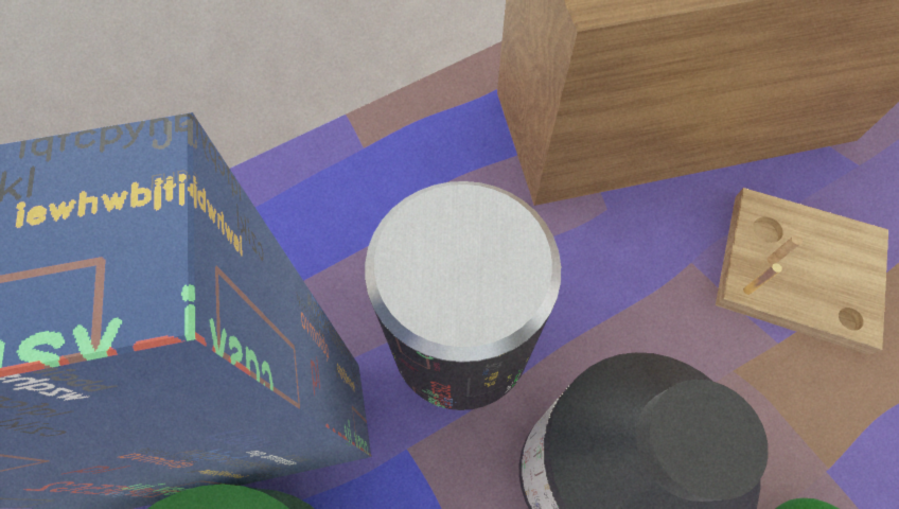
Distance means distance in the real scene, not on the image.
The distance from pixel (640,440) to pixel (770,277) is 6.9 inches.
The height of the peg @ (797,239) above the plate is 1.0 inches.
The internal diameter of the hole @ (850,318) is 0.5 inches.
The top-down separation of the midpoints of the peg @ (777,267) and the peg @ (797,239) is 1.0 inches.
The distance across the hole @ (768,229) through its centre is 0.7 inches.
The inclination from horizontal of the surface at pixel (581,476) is 54 degrees.
